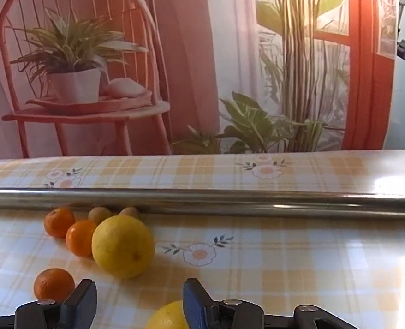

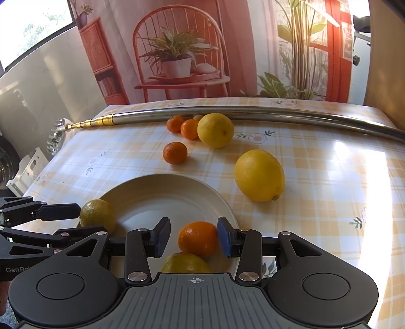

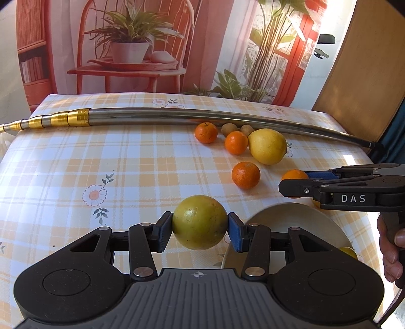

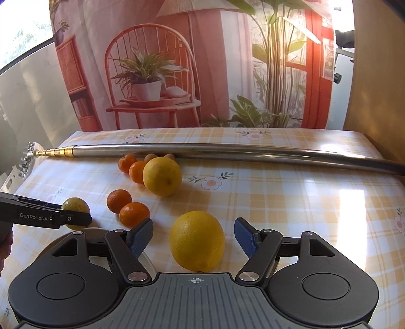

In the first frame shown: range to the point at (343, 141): 0.708 meters.
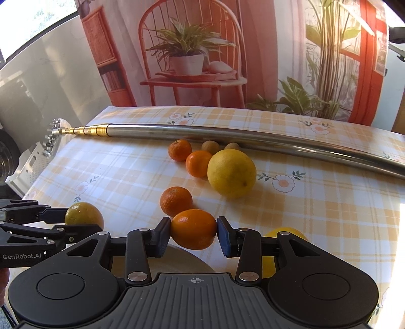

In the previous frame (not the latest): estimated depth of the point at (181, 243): 0.163 meters.
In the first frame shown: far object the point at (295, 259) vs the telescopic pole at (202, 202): The telescopic pole at (202, 202).
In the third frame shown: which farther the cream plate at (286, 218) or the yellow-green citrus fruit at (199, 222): The cream plate.
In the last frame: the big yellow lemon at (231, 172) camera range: 0.191 meters.
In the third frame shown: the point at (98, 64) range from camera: 0.539 meters.
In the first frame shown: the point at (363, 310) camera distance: 0.245 meters.
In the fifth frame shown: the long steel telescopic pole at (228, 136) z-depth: 0.270 meters.
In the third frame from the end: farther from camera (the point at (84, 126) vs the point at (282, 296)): The point at (84, 126).
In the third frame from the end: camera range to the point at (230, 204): 0.227 meters.
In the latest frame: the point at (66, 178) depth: 0.316 meters.
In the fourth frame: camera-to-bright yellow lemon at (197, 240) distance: 0.158 meters.
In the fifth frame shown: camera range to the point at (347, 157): 0.205 meters.
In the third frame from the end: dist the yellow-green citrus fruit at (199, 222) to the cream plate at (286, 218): 0.135 meters.
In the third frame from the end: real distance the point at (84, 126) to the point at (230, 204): 0.262 meters.
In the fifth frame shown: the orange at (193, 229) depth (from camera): 0.122 meters.
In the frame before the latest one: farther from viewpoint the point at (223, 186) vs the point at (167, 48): The point at (167, 48).
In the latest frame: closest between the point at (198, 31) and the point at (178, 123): The point at (178, 123).
